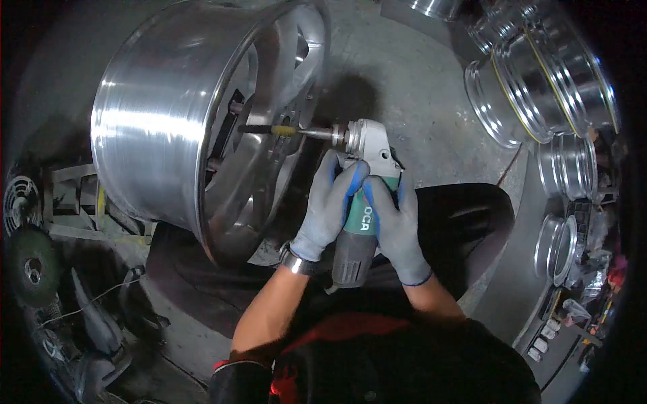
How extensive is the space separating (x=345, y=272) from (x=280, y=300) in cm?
10.9

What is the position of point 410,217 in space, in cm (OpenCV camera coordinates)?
(12.4, 1.5, 25.9)

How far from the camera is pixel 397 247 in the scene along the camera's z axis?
264 millimetres

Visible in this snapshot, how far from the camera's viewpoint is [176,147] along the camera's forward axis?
0.167 meters

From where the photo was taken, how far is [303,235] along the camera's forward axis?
0.951 feet

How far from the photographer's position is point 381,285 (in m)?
0.371

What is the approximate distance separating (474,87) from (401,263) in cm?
92.0

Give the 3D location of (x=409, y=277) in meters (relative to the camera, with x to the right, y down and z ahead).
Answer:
(0.136, 0.107, 0.275)

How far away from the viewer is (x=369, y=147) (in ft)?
0.779

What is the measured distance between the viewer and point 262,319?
27.4 centimetres

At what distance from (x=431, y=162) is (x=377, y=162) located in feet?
1.936

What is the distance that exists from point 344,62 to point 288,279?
0.786m

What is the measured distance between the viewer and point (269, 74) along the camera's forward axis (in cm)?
21.3

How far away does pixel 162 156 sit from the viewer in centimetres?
17.8

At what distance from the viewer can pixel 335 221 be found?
26.1cm

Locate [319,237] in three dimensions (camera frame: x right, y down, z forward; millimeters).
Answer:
(1, 43, 281)
